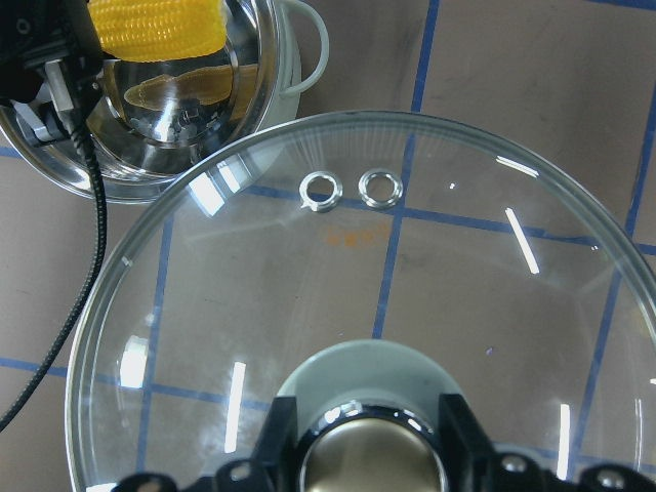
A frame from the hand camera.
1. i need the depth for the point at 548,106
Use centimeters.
47.6 centimeters
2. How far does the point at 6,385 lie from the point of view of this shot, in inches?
21.3 inches
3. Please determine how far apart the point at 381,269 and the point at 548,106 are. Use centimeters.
23.5 centimeters
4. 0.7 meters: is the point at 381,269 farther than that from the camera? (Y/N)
N
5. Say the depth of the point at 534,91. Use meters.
0.475 meters
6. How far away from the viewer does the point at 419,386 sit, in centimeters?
14.9 centimeters
